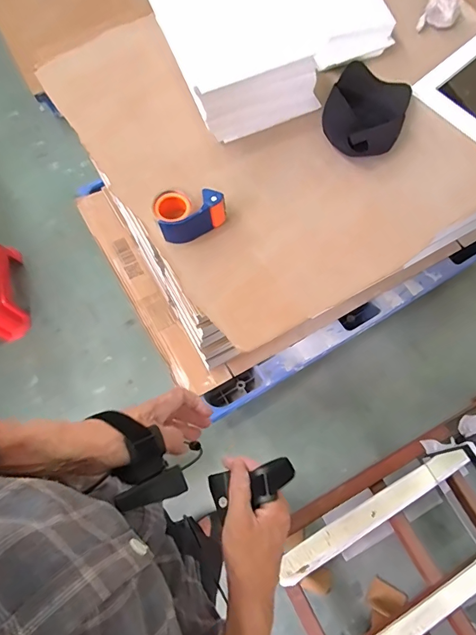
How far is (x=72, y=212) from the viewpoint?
1.728 m

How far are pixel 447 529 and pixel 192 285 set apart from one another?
1.152 metres

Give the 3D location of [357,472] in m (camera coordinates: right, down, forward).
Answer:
(0.384, 0.497, 1.271)

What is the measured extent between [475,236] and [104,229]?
4.454 ft

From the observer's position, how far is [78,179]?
1835mm

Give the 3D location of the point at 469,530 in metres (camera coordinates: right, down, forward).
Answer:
(0.732, 0.674, 1.225)

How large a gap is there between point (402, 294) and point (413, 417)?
444 mm

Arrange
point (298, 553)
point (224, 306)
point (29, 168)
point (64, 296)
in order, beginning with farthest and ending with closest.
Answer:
point (29, 168) > point (64, 296) > point (298, 553) > point (224, 306)

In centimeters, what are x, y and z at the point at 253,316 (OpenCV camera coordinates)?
(3.1, -0.1, 82.0)

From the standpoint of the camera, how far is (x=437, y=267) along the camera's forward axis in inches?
56.54

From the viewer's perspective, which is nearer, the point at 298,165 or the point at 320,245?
the point at 320,245

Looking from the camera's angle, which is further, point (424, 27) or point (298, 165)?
point (424, 27)

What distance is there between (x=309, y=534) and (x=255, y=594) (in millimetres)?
829

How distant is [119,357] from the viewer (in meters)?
1.471

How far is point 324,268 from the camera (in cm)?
83.4

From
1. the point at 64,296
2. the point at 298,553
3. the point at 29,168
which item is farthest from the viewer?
the point at 29,168

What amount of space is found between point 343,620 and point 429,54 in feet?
5.362

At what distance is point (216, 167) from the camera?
36.83 inches

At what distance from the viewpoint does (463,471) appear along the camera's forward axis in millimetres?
1459

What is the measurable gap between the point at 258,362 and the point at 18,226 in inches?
49.97

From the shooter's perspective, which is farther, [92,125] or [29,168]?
[29,168]

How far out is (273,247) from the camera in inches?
34.34

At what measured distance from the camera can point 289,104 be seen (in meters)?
0.945
